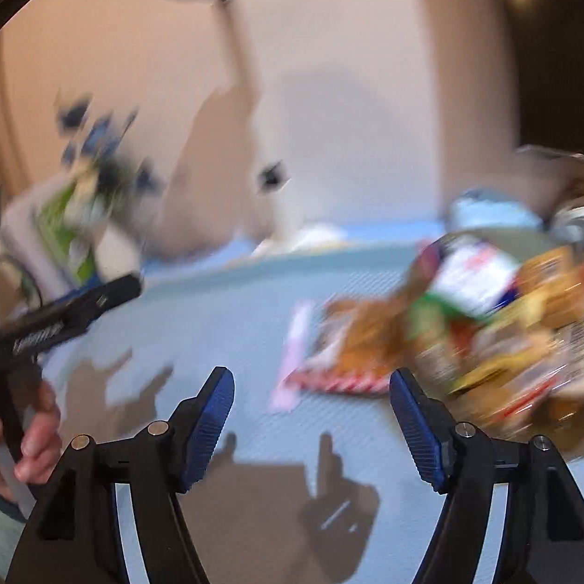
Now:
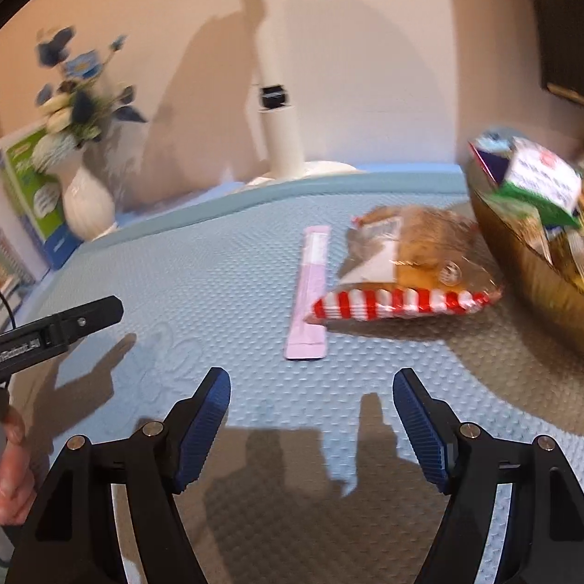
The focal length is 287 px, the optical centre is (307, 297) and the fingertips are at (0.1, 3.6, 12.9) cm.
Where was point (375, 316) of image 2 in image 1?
[332, 388]
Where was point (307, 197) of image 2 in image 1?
[295, 272]
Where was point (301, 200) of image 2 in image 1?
[292, 274]
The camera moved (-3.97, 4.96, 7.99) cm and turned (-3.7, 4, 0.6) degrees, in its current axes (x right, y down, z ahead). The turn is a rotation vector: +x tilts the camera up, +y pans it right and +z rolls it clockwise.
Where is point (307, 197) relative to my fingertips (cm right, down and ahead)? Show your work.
Match in image 1: (295, 272)
Lens distortion: too large to triangulate
Depth by eye ~ 28.9 cm
Right of the camera ~ 0.0 cm
Down from the camera ~ -10.6 cm
Offset = (right, down, depth) - fingertips = (0.0, -10.6, 28.9) - (0.1, 3.6, 12.9) = (-0.1, -14.2, 16.0) cm
Between the fingers? no
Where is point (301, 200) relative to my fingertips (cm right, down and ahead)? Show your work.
Match in image 1: (292, 274)
Lens distortion: too large to triangulate
Depth by eye ~ 28.9 cm
Right of the camera ~ -0.7 cm
Down from the camera ~ -10.2 cm
Offset = (right, down, depth) - fingertips = (-0.7, -10.2, 28.9) - (0.1, 3.6, 12.9) = (-0.8, -13.8, 16.0) cm
Between the fingers? no
